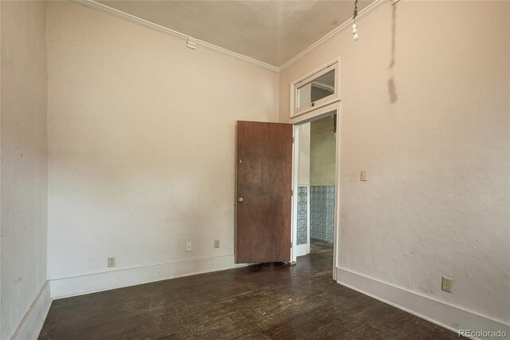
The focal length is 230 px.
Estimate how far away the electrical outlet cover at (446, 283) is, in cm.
181.4
